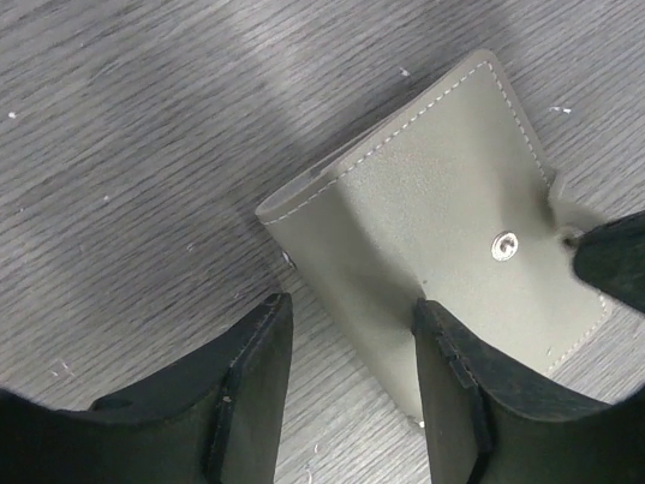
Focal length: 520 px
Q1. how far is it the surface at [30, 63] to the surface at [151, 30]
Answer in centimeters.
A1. 2.7 cm

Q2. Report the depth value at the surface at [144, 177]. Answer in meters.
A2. 0.132 m

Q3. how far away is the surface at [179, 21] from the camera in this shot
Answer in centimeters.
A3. 12.6 cm

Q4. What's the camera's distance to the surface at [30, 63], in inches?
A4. 4.7 in

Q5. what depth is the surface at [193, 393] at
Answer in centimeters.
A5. 8.1 cm

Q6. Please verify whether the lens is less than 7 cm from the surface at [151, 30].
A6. nope

